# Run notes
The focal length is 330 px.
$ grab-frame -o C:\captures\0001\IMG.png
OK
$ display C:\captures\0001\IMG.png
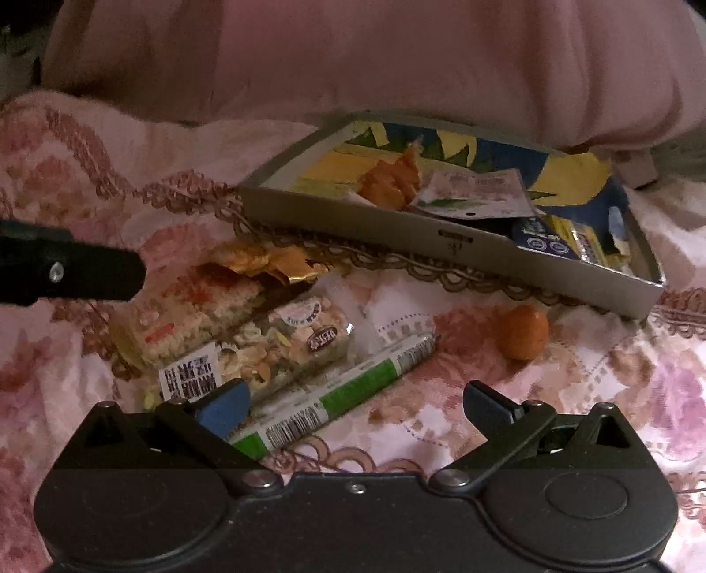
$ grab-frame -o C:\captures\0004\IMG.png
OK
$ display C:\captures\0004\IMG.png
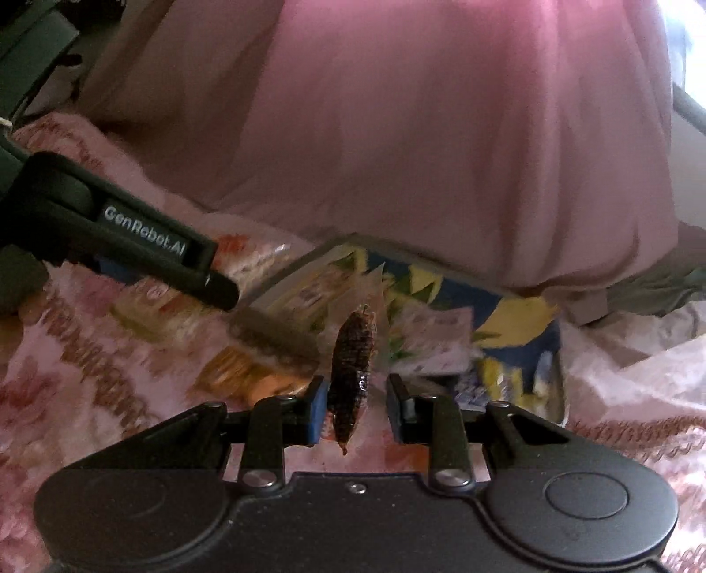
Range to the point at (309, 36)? 46.6 centimetres
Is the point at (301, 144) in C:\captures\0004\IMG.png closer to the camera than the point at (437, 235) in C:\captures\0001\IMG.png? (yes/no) no
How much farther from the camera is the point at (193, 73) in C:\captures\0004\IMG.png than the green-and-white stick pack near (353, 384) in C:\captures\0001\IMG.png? 39.6 centimetres
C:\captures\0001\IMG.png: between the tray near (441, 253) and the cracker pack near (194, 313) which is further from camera the tray
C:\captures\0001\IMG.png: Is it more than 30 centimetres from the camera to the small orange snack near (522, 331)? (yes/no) no
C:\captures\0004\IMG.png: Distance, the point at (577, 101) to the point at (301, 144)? 52.1 centimetres
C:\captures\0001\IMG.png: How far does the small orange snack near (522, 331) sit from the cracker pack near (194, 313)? 19.6 centimetres
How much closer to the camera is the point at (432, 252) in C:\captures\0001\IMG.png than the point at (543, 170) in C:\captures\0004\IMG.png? 18.4 centimetres
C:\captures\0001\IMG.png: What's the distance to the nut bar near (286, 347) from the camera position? 15.9 centimetres
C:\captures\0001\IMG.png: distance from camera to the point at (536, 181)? 33.0 centimetres
